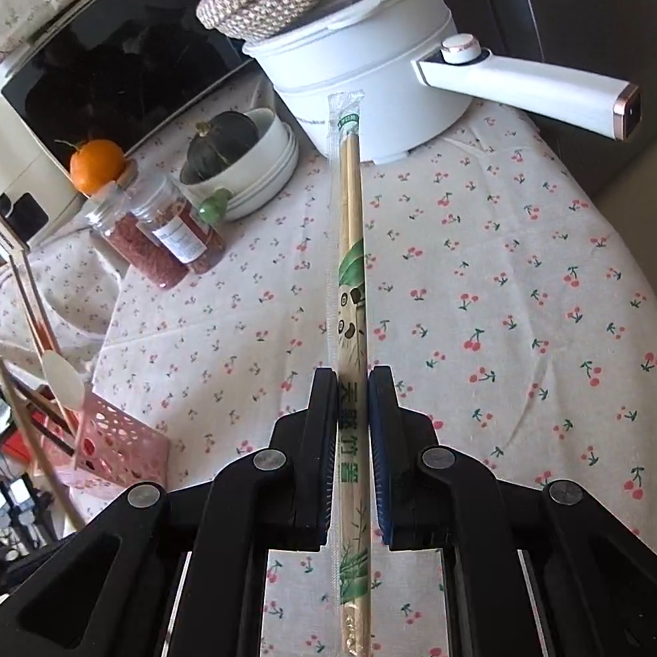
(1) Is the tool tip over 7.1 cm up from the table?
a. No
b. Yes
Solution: b. Yes
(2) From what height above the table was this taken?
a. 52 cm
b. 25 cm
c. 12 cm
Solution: b. 25 cm
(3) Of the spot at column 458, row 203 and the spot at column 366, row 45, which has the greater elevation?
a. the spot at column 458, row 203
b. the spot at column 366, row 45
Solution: b. the spot at column 366, row 45
